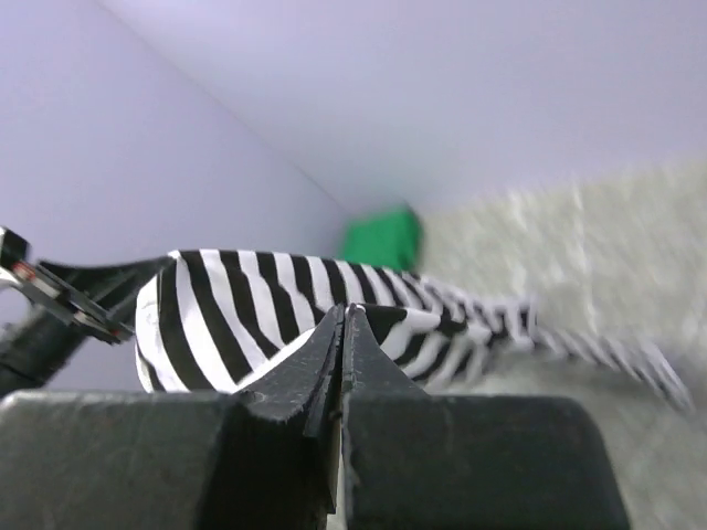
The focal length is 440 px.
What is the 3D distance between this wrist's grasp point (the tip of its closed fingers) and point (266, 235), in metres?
0.89

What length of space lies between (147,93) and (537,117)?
0.72 metres

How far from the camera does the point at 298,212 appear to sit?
3.505 ft

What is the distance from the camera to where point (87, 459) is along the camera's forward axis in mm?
31

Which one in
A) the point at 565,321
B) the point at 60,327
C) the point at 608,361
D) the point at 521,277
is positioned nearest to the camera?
the point at 60,327

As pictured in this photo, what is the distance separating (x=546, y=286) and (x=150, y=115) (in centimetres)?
79.4

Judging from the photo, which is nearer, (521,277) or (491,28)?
(491,28)

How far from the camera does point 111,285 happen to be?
1.366ft

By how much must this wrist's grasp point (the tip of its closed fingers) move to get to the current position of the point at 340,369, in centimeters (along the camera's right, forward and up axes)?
(0.0, -5.1, -0.6)

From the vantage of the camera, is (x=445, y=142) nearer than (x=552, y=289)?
No

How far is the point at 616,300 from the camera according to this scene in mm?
597

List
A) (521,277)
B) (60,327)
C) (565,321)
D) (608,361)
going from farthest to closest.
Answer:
1. (521,277)
2. (565,321)
3. (608,361)
4. (60,327)

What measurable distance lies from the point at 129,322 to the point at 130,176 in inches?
19.54

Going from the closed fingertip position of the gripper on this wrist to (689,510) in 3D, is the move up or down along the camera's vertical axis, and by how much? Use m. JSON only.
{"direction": "down", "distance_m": 0.234}

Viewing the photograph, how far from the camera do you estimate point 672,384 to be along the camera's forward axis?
501 millimetres

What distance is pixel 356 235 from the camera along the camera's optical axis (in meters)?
1.04

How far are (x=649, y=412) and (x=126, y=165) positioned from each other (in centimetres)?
91.2

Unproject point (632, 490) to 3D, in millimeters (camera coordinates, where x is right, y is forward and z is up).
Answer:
(300, 476, -253)

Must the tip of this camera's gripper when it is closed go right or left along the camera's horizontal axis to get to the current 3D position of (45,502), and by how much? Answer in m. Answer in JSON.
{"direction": "left", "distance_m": 0.016}

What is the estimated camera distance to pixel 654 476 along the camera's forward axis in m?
0.47

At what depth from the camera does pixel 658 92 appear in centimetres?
57.9

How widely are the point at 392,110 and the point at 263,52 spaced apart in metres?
0.25

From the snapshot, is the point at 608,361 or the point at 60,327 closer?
the point at 60,327

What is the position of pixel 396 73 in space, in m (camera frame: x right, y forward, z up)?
(0.056, 0.709, 0.311)

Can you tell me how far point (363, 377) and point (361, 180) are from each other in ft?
3.11

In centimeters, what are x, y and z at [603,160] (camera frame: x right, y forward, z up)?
(39.6, 70.6, 16.8)

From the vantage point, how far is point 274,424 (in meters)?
0.04
